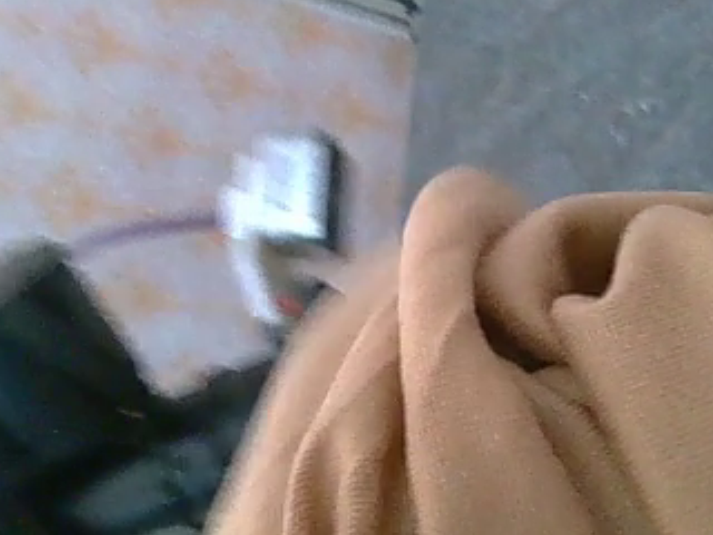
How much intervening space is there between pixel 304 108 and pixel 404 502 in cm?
79.3

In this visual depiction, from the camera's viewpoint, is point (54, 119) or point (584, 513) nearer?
point (584, 513)

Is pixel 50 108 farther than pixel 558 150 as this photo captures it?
Yes

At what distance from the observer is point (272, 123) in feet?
2.724

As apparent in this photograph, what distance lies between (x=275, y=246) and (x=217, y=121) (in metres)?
0.519

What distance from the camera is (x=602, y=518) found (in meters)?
0.083

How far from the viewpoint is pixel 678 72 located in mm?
513

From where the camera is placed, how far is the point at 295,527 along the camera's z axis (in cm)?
7.2

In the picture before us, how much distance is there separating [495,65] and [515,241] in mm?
623

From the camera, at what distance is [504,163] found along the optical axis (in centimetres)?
65.4

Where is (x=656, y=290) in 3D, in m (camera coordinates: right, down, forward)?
(0.029, 0.002, 0.085)

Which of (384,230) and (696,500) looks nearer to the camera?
(696,500)

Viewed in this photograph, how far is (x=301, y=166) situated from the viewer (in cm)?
31.2

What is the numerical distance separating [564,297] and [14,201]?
0.697 metres

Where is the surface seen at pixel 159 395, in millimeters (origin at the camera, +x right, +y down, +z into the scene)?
(-71, 46, 312)

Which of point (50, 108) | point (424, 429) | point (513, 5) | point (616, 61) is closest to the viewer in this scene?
point (424, 429)

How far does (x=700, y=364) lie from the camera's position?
8.2 centimetres

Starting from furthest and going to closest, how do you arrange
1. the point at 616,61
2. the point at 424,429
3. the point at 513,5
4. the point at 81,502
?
1. the point at 513,5
2. the point at 616,61
3. the point at 81,502
4. the point at 424,429

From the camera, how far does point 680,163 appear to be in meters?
0.499

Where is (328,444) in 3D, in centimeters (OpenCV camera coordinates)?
(-0.2, 1.5, 7.5)

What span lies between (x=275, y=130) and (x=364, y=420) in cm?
77.2

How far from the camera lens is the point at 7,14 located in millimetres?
726

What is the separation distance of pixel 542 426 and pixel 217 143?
743 mm
